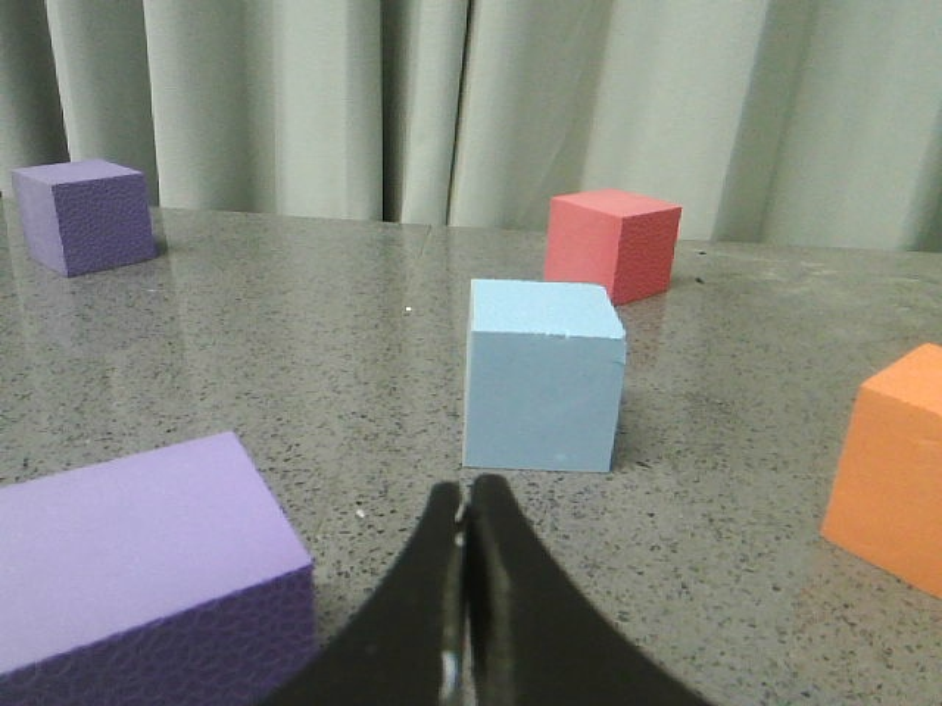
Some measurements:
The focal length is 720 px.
With respect to the red cube located at 610,239, where is the pale blue block located at 548,341 in depth from the camera: closer or farther? closer
If the red cube located at 610,239 were slid to the orange cube located at 885,511, which way would it move in the image, down or up? down
Moving left or right — which one takes the gripper away from the pale blue block located at 548,341? left
Would you say the orange cube located at 885,511 sits to the right of the claw? Yes.
left or right: which way does the red cube located at 610,239 go to reach the orange cube located at 885,511? right
Which way, up or down in the image, would the orange cube located at 885,511 have to slide to end up at the pale blue block located at 548,341? up
to bring the orange cube located at 885,511 to the red cube located at 610,239, closer to camera or farther from camera? farther
